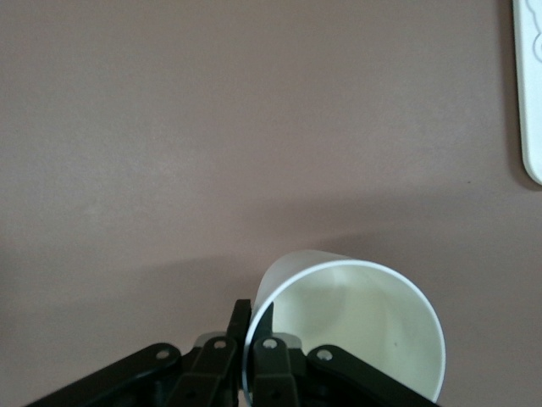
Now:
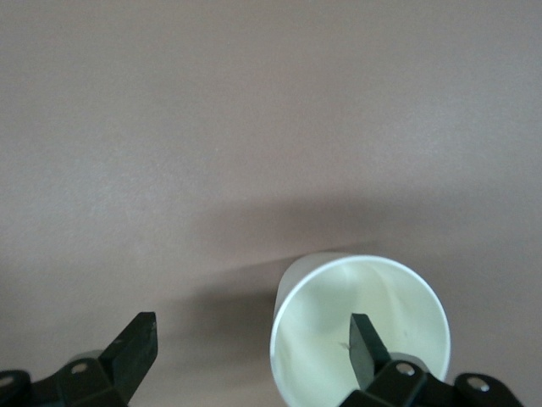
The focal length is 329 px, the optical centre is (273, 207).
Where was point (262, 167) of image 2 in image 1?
[188, 152]
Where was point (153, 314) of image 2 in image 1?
on the gripper
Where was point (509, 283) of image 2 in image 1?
[376, 250]
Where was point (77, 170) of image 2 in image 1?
[46, 148]
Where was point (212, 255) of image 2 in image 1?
[147, 217]
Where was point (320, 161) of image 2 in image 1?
[232, 150]
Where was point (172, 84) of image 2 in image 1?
[120, 86]
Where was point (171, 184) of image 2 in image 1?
[118, 162]
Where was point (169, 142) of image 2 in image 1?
[117, 130]
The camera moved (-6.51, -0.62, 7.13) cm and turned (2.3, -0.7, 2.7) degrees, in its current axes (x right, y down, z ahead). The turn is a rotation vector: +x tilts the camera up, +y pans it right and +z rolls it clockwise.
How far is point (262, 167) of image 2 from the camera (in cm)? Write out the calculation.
In image 1: (188, 152)
Lens distortion: small
Without the rotation = (188, 152) rotated by (-2.3, 0.7, -2.7) degrees = (191, 170)
Parallax in x = 191 - 262 = -71 px
Pixels from centre = 191 - 273 = -82 px
Depth = (focal length × move right - pixels from centre × move ahead) / parallax = (329 × (-6.51) - (-82) × 7.13) / (-71) = (-2141.79 - (-584.66)) / (-71) = -1557.13 / (-71) = 21.9 cm
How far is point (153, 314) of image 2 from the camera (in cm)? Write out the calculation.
In image 1: it moves with the camera, so can't triangulate
Estimated depth ≈ 14.8 cm
